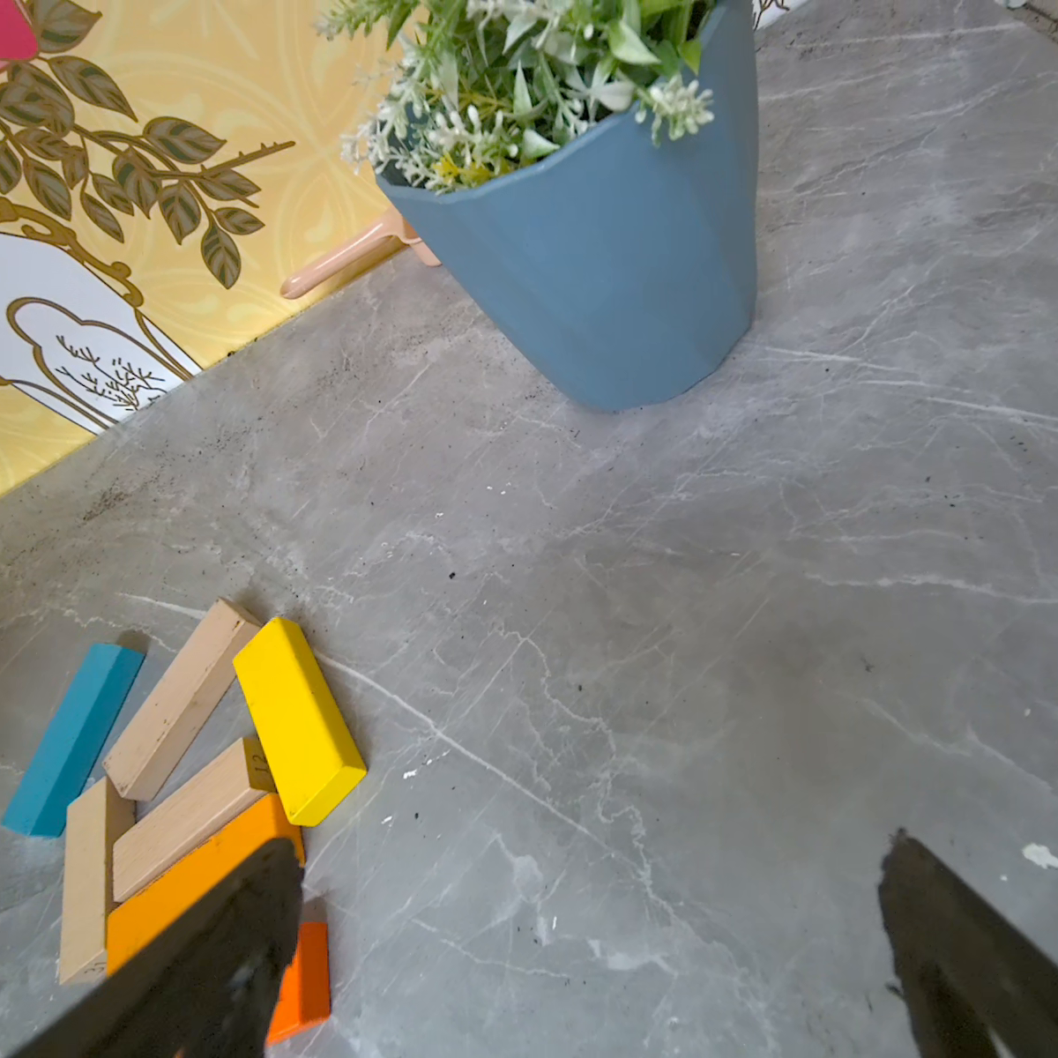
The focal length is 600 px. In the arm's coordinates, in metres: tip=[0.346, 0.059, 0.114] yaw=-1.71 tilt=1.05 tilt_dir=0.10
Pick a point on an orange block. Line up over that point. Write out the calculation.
Orange block: pixel (302, 1004)
Where the gripper would land: (719, 897)
Offset right in the image ≈ -0.144 m
Offset up in the image ≈ -0.030 m
Image right, in the arm's axes = (cos(yaw), sin(yaw)) = (cos(-1.71), sin(-1.71)) = (-0.139, -0.990)
Image up, in the arm's axes = (-sin(yaw), cos(yaw)) = (0.990, -0.139)
Move = offset right × image right + offset up × image up = -0.144 × (-0.139, -0.990) + (-0.030) × (0.990, -0.139) = (-0.010, 0.147) m
New position = tip + move = (0.346, 0.059) + (-0.010, 0.147) = (0.336, 0.206) m
Distance to move = √((-0.010)² + 0.147²) = 0.147 m
Lined up before the move (within 0.02 m)? 0.147 ≥ 0.02, so no
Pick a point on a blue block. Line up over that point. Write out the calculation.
Blue block: pixel (78, 729)
Where the gripper would land: (719, 897)
Offset right in the image ≈ -0.326 m
Offset up in the image ≈ 0.071 m
Image right, in the arm's axes = (cos(yaw), sin(yaw)) = (cos(-1.71), sin(-1.71)) = (-0.139, -0.990)
Image up, in the arm's axes = (-sin(yaw), cos(yaw)) = (0.990, -0.139)
Move = offset right × image right + offset up × image up = -0.326 × (-0.139, -0.990) + 0.071 × (0.990, -0.139) = (0.116, 0.313) m
New position = tip + move = (0.346, 0.059) + (0.116, 0.313) = (0.462, 0.372) m
Distance to move = √(0.116² + 0.313²) = 0.334 m
Lined up before the move (within 0.02 m)? 0.334 ≥ 0.02, so no
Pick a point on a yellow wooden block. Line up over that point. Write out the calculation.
Yellow wooden block: pixel (314, 758)
Where the gripper would land: (719, 897)
Offset right in the image ≈ -0.158 m
Offset up in the image ≈ 0.046 m
Image right, in the arm's axes = (cos(yaw), sin(yaw)) = (cos(-1.71), sin(-1.71)) = (-0.139, -0.990)
Image up, in the arm's axes = (-sin(yaw), cos(yaw)) = (0.990, -0.139)
Move = offset right × image right + offset up × image up = -0.158 × (-0.139, -0.990) + 0.046 × (0.990, -0.139) = (0.068, 0.150) m
New position = tip + move = (0.346, 0.059) + (0.068, 0.150) = (0.414, 0.209) m
Distance to move = √(0.068² + 0.150²) = 0.165 m
Lined up before the move (within 0.02 m)? 0.165 ≥ 0.02, so no
